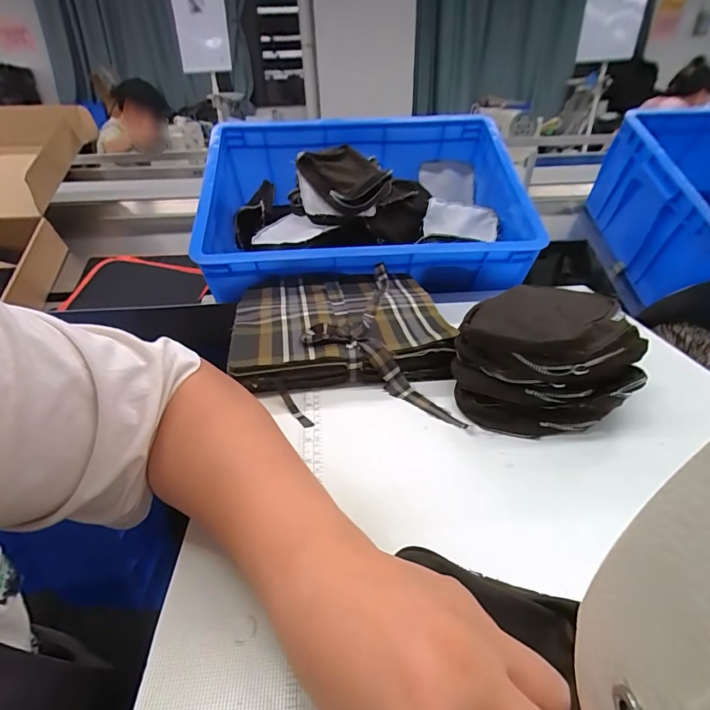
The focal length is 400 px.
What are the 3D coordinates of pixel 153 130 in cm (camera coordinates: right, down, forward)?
(-76.3, -85.2, 152.6)

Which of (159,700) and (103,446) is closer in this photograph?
(159,700)

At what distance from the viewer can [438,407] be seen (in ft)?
1.332

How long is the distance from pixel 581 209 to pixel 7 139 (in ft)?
4.232

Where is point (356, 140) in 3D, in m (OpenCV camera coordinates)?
(0.004, -0.413, 0.776)

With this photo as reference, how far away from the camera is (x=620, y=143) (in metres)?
0.836

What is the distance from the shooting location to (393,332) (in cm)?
46.0

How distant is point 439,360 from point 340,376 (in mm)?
109

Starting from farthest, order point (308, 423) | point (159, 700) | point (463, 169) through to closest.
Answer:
point (463, 169)
point (308, 423)
point (159, 700)

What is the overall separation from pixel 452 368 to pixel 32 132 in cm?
103.7

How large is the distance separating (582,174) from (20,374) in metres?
1.201

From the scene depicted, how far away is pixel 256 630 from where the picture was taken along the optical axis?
236 mm

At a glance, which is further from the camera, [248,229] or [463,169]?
[463,169]

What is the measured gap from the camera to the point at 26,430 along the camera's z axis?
211 mm

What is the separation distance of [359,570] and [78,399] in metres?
0.189

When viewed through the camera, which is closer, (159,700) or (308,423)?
(159,700)

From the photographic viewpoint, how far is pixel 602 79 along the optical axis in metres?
1.712

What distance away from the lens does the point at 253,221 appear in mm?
709

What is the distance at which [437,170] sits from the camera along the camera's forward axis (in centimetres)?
82.0

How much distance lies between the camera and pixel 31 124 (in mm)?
866

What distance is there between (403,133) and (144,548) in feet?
3.124

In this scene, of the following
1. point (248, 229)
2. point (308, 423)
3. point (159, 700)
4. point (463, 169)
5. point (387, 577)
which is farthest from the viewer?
point (463, 169)

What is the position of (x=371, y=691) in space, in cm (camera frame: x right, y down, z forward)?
(0.6, 13.0, 15.5)
